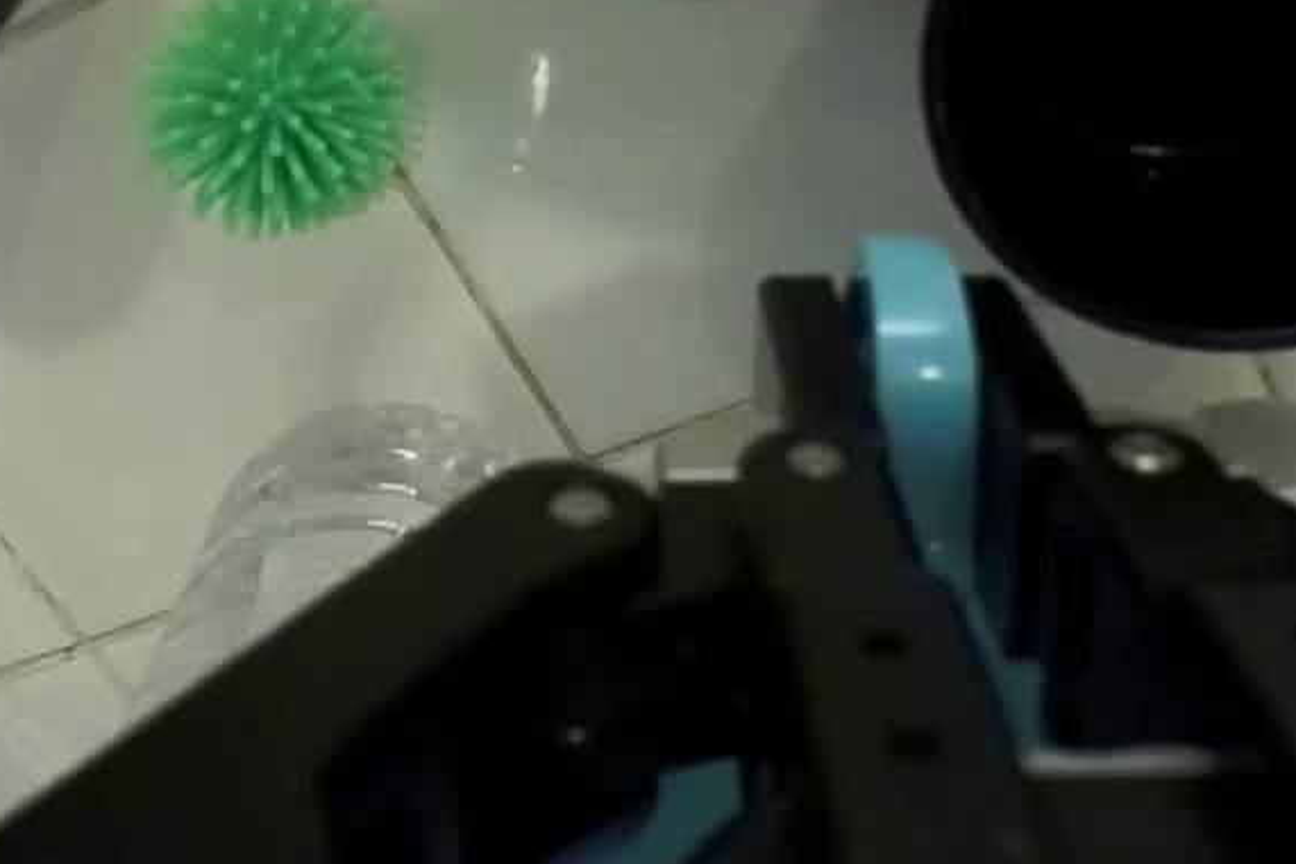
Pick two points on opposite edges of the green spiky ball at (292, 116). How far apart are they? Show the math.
True size ≈ 3.8 cm
Edge pixels: (191, 7), (369, 200)
Size in pixels = √((369 − 191)² + (200 − 7)²) = 263 px
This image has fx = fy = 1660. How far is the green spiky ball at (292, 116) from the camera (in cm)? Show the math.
Distance = focal length × true size ÷ size in pixels = 1660 × 3.8 ÷ 263 = 24.0 cm
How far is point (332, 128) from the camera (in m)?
0.237
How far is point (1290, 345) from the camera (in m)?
0.200
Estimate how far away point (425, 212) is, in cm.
27.5
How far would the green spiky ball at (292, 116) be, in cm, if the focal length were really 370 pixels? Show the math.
Distance = focal length × true size ÷ size in pixels = 370 × 3.8 ÷ 263 = 5.3 cm
